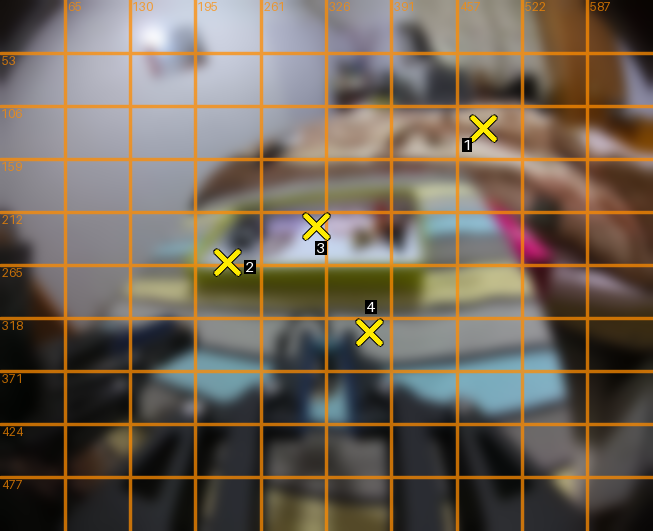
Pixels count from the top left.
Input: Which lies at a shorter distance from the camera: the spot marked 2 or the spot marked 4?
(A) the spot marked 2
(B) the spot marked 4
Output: B
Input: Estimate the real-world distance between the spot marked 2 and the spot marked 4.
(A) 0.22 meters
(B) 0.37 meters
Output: A
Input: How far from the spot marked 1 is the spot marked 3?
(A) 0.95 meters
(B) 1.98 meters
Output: A
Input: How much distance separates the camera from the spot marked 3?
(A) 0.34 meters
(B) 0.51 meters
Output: A
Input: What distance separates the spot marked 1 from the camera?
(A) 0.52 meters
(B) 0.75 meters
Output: B
